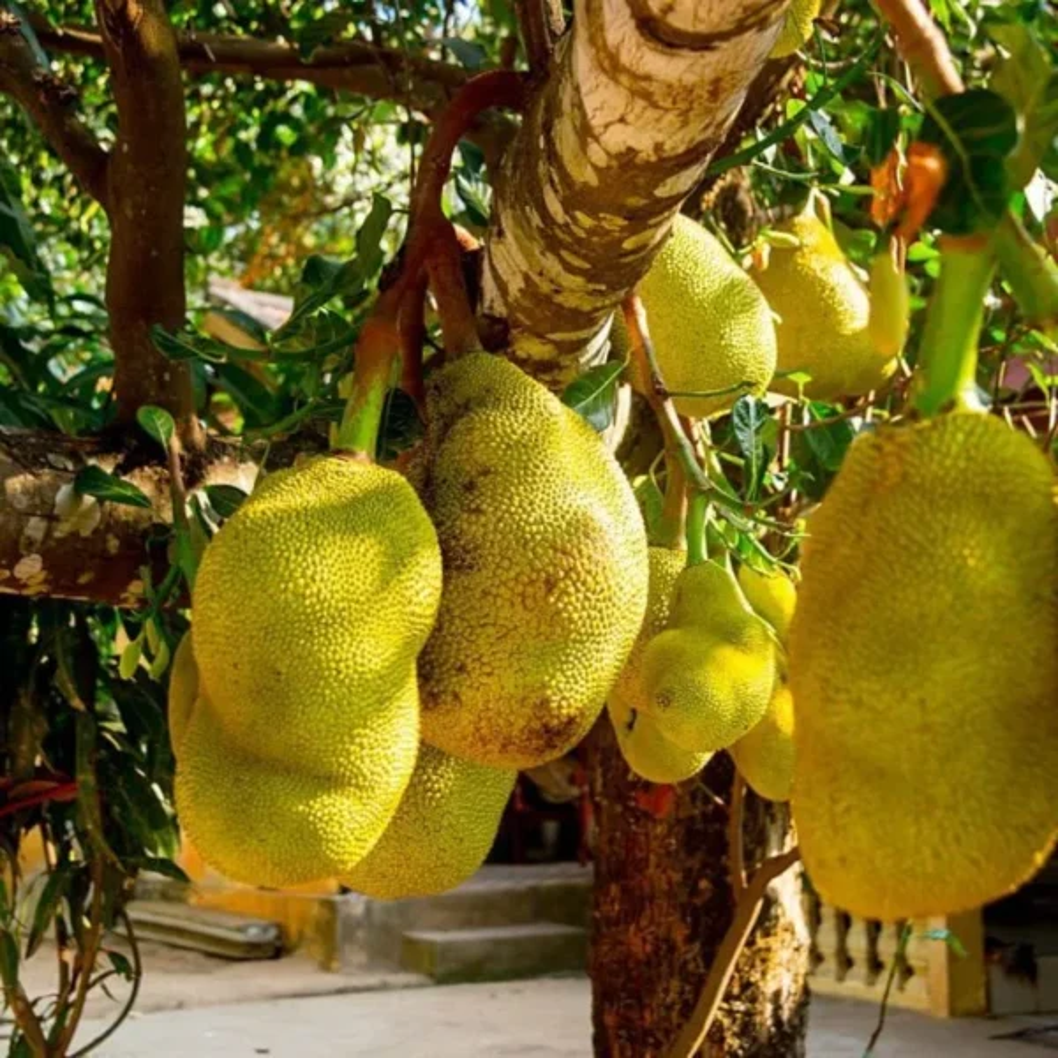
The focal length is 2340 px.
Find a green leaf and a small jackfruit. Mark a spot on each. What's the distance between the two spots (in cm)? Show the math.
Green leaf: pixel (972, 159), depth: about 190.6 cm
Small jackfruit: pixel (524, 568), depth: about 232.8 cm
Difference in the image plane: about 50.0 cm
Depth difference = 232.8 - 190.6 = 42.2 cm
Straight-line distance = sqrt(difference in the image plane^2 + depth difference^2) = sqrt(50.0^2 + 42.2^2) = 65.4 cm
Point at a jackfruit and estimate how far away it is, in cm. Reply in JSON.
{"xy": [307, 672], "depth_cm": 219.8}
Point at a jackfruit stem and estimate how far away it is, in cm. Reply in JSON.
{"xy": [954, 327], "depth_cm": 196.8}
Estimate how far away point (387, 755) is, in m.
2.24
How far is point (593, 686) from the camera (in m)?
2.35
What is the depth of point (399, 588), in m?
2.26
